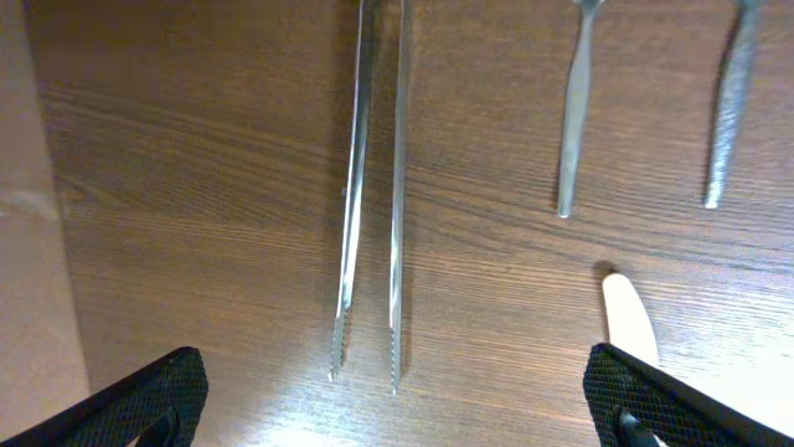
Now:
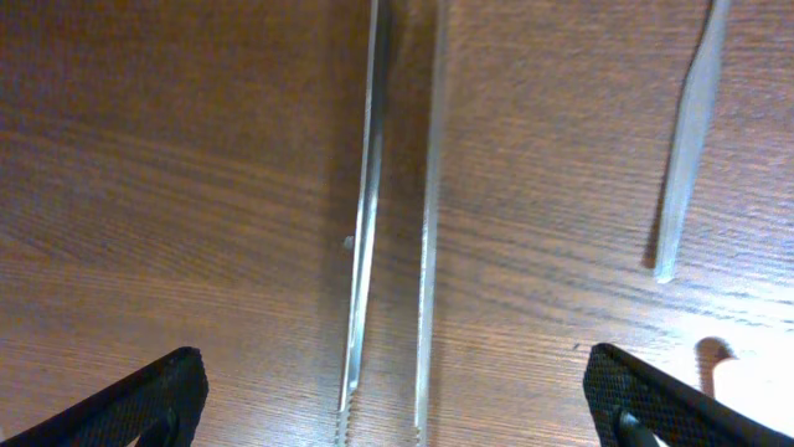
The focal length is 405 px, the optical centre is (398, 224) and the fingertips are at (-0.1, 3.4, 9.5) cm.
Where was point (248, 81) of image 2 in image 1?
[270, 72]
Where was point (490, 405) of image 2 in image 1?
[448, 318]
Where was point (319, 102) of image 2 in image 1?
[322, 89]
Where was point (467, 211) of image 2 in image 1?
[427, 168]
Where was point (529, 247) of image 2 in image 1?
[470, 194]
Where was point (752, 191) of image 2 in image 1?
[619, 151]
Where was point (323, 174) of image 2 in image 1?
[327, 142]
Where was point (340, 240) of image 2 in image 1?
[338, 190]
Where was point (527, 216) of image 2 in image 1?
[468, 172]
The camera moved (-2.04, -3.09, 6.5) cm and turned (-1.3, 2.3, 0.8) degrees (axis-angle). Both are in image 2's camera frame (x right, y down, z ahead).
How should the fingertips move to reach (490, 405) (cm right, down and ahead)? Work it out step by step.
Same point in image 1: (448, 318)
Lens distortion: small
Corrected for the turn = (448, 318) rotated by (1.3, -2.3, -0.8) degrees = (433, 307)
Parallax in y = 307 - 405 = -98 px
Pixels from centre = 307 - 224 = 83 px
Depth = (focal length * move down - pixels from centre * move ahead) / parallax = (405 * (-3.09) - 83 * 6.5) / (-98) = (-1251.45 - 539.5) / (-98) = -1790.95 / (-98) = 18.3 cm
Right of the camera = (x - centre x) * depth / focal length = (490 - 398) * 18.3 / 405 = 4.2 cm
Down from the camera = (y - centre y) * depth / focal length = (405 - 224) * 18.3 / 405 = 8.2 cm
Offset = (right, down, depth) - fingertips = (4.2, 8.2, 18.3) - (-0.1, 3.4, 9.5) = (4.3, 4.8, 8.8) cm
Is that point where the fingertips would close? no
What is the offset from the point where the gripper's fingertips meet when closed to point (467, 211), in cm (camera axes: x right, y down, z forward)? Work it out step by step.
Same point in image 1: (427, 168)
Lens distortion: small
Corrected for the turn = (427, 168) rotated by (1.3, -2.3, -0.8) degrees = (410, 158)
Parallax in x = 410 - 467 = -57 px
Pixels from centre = 410 - 398 = 12 px
Depth = (focal length * move right - pixels from centre * move ahead) / parallax = (405 * (-2.04) - 12 * 6.5) / (-57) = (-826.2 - 78) / (-57) = -904.2 / (-57) = 15.9 cm
Right of the camera = (x - centre x) * depth / focal length = (467 - 398) * 15.9 / 405 = 2.7 cm
Down from the camera = (y - centre y) * depth / focal length = (211 - 224) * 15.9 / 405 = -0.5 cm
Offset = (right, down, depth) - fingertips = (2.7, -0.5, 15.9) - (-0.1, 3.4, 9.5) = (2.8, -3.9, 6.4) cm
Is that point where the fingertips would close? no
